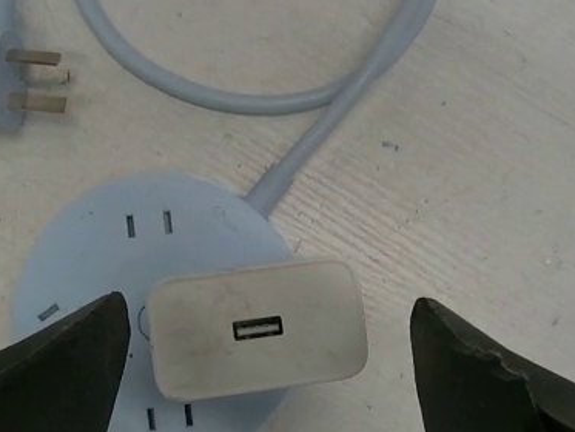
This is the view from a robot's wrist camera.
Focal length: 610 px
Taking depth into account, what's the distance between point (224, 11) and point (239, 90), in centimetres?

3.2 centimetres

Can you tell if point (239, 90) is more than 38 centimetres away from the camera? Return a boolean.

false

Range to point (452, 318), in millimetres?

126 millimetres

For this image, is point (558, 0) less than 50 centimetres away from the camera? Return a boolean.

true

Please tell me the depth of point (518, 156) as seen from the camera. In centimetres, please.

24.2 centimetres

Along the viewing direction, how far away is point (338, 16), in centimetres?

24.3 centimetres

